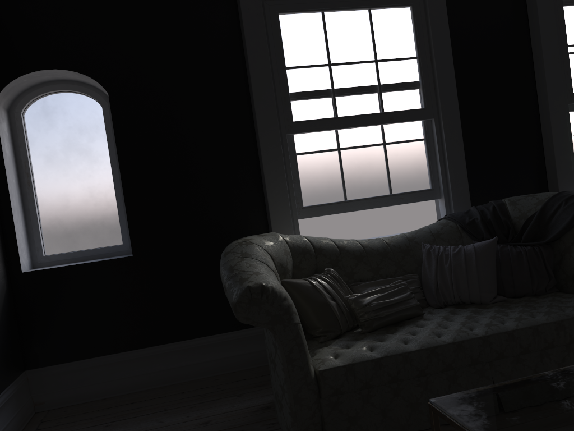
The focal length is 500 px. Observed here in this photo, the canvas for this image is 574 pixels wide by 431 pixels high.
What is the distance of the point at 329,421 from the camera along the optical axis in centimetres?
265

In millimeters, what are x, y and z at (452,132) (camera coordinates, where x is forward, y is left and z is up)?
(4445, -1481, 828)

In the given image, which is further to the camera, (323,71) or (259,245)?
(323,71)

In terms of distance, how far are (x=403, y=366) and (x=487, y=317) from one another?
2.39 ft

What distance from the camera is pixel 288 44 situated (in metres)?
4.18

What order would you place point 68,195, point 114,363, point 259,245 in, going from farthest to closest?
point 68,195 → point 114,363 → point 259,245

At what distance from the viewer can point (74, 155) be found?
4.22m

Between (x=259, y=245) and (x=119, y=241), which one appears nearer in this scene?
(x=259, y=245)

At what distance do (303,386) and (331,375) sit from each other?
163 mm

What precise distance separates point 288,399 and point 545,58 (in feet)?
13.1

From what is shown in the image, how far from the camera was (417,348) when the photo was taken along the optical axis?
277 cm

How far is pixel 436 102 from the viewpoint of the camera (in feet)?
14.6

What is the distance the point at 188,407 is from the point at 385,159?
8.56 feet

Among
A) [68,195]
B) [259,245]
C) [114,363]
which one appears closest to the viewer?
[259,245]

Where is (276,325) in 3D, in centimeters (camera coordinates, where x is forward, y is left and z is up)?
(257, 5, -51)

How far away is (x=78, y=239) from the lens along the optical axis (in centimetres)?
424

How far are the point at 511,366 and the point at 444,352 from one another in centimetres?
43

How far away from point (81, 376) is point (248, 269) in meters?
2.02

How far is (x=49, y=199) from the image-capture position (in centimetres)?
419

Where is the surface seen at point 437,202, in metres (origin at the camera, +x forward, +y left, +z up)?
(4.89, -1.48, 0.23)

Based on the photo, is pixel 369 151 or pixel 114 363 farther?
pixel 369 151

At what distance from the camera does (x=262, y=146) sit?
4.08m

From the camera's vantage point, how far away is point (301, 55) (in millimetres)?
4202
